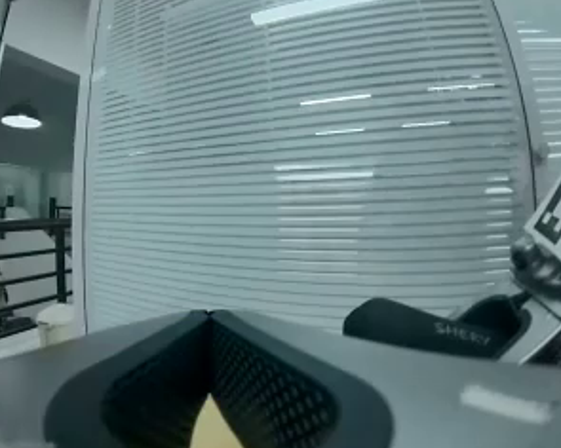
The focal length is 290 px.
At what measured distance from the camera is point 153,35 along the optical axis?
64.6 cm

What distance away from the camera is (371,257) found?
1.989ft

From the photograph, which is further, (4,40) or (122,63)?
(4,40)

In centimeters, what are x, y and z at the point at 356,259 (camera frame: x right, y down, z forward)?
(15.5, 7.3, 61.3)

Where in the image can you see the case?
(440, 325)

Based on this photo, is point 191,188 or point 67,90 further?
point 67,90

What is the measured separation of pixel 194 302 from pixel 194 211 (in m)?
0.227

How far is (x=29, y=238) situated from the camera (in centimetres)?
142.4

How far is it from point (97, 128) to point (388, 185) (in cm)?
78.5

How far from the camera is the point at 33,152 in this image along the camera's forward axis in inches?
62.75

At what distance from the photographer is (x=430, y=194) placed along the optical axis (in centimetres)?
57.0

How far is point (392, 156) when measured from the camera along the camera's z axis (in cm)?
57.9

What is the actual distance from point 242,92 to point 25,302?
194.3 cm

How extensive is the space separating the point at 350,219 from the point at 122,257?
588 millimetres

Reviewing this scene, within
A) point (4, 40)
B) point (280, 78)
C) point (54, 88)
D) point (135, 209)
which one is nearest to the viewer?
point (280, 78)

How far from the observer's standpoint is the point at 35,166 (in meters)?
1.629

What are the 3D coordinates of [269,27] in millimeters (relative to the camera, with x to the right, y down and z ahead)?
(-4, -467, 594)

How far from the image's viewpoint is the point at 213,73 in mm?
632
